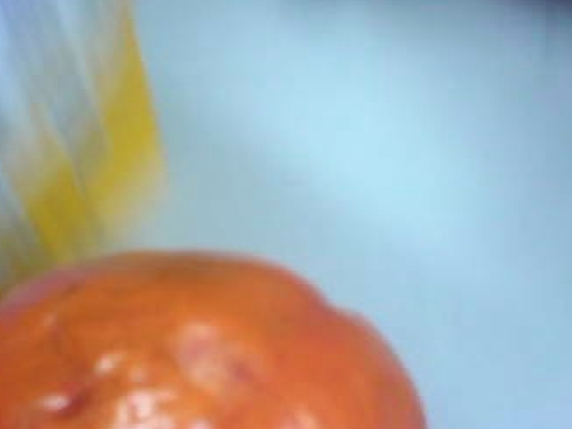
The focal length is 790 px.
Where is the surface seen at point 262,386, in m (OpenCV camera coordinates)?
(-0.003, 0.021, 0.094)

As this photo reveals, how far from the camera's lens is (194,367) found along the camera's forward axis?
0.094 meters

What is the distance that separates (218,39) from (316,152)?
86 mm

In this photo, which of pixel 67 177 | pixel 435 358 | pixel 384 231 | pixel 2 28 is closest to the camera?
pixel 2 28

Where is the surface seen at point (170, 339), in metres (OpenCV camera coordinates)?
(-0.014, 0.015, 0.096)

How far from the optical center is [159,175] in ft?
1.193

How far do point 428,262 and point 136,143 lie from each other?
0.136 meters

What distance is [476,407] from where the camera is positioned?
317 millimetres

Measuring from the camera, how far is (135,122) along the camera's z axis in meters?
0.305

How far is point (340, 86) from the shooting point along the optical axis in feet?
1.323

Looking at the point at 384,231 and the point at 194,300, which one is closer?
the point at 194,300

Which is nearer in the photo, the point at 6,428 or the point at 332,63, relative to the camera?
the point at 6,428

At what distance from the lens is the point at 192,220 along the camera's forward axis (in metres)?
0.357

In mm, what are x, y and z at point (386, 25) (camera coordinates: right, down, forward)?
(52, -98, 427)

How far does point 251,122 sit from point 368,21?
9.1cm

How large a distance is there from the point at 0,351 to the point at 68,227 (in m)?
0.193

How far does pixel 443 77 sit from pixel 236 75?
10.4 cm

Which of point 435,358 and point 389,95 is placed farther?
point 389,95

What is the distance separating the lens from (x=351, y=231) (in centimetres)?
35.9

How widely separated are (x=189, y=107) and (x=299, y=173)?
0.216 feet

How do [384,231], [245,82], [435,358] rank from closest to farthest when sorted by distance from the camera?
[435,358] → [384,231] → [245,82]

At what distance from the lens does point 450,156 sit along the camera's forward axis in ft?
1.259

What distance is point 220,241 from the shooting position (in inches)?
13.86
